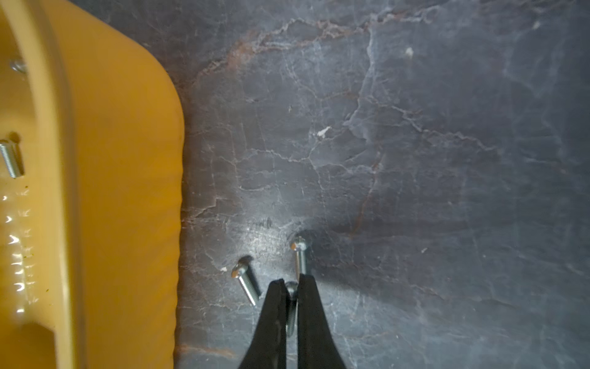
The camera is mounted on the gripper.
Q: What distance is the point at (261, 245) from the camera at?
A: 117mm
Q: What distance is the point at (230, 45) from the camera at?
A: 103mm
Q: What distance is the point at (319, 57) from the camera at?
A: 96mm
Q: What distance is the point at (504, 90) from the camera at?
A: 85mm
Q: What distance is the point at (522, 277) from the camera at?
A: 94mm
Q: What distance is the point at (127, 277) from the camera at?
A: 83mm
